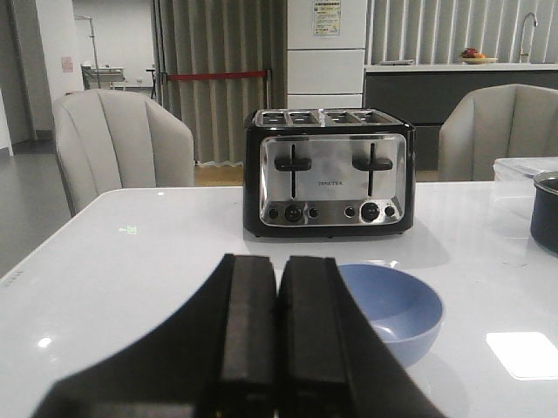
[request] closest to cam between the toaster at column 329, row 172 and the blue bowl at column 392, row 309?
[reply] The blue bowl
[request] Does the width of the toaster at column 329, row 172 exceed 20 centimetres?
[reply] Yes
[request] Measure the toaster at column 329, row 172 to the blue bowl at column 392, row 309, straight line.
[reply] About 24.3 centimetres
